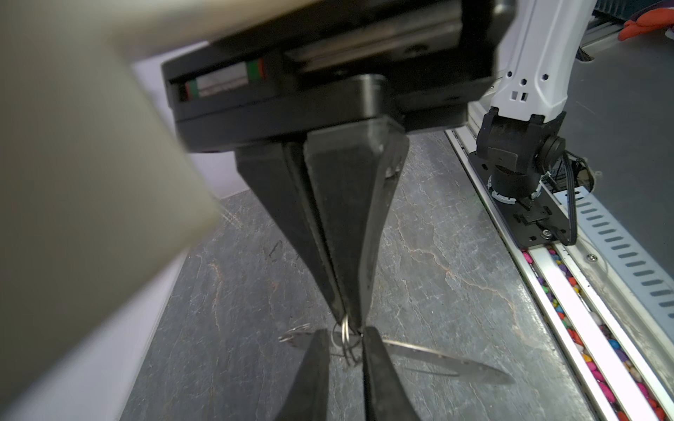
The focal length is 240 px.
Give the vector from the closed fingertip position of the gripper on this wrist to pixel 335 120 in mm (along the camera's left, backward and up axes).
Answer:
(1, 35, 71)

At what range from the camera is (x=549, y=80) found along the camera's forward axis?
0.806 ft

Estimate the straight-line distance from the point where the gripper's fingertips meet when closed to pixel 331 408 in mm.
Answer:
297

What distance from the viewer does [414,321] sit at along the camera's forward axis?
336 mm

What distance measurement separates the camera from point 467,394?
0.27 m

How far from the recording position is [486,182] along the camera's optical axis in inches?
16.21

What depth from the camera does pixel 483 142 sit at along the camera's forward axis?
313mm

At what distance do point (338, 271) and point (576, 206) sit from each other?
42.6 cm

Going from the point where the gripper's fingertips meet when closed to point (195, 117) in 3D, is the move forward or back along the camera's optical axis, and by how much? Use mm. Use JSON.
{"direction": "back", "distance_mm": 21}

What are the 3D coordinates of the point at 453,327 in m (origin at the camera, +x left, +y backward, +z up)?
(-0.150, -0.314, -0.148)

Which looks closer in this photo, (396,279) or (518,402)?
(518,402)

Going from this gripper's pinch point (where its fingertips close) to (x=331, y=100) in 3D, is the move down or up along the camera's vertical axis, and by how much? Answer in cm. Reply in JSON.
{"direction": "up", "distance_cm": 7.6}

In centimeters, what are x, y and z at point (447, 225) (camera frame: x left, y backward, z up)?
(-17.8, -39.8, -2.8)

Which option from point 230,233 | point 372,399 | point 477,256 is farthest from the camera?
point 230,233

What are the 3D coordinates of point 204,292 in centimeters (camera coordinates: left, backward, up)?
(30.6, -53.0, -17.8)

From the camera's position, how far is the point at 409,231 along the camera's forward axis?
1.377ft

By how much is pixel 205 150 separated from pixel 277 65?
3.4 centimetres

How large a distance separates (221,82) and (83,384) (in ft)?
2.13

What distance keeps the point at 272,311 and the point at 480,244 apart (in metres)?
0.37

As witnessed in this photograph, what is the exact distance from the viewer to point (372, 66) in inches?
2.52

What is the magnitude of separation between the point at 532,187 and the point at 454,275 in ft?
0.54

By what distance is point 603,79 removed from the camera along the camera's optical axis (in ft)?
1.44

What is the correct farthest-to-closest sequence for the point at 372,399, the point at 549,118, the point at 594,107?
the point at 594,107, the point at 549,118, the point at 372,399

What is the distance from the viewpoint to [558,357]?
0.26m

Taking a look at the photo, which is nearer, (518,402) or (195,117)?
(195,117)

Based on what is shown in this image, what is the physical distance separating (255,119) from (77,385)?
65.1 centimetres

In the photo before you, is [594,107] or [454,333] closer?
[454,333]
